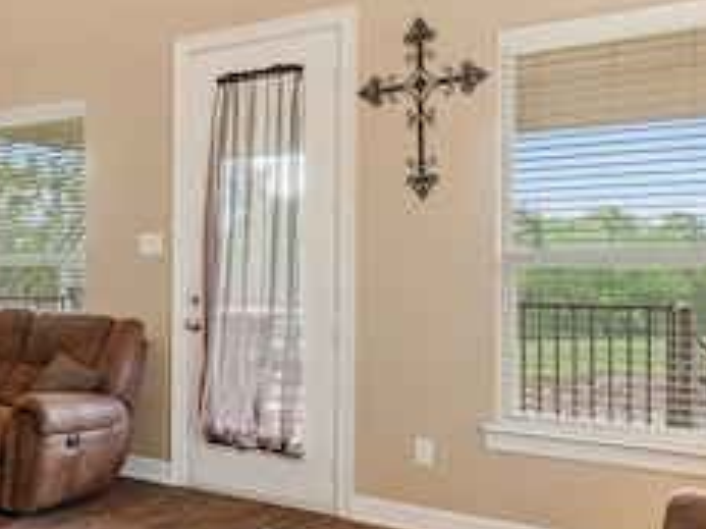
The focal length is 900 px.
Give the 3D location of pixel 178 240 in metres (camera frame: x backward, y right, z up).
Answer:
(-4.82, -0.95, 0.13)

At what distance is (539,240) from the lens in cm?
412

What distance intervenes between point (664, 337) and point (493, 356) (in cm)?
63

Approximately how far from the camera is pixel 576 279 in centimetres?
409

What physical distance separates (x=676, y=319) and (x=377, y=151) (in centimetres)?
138

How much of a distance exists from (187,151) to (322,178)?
2.69ft

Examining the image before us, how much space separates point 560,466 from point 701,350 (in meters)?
0.69

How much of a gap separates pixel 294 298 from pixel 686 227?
5.39ft

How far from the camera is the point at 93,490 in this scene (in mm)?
4422

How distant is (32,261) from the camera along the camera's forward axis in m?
5.38

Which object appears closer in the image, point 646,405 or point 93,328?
point 646,405

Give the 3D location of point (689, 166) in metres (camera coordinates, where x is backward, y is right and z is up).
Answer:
(-3.90, 1.20, 0.37)

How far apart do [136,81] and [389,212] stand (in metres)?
1.68

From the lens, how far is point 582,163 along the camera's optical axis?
13.3 ft

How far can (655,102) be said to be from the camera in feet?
12.9

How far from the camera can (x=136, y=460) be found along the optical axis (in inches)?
194

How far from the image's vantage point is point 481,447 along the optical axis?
13.6 feet

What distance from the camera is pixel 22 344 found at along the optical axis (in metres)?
4.85

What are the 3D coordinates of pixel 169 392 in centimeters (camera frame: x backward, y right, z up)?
(-483, -100, -70)
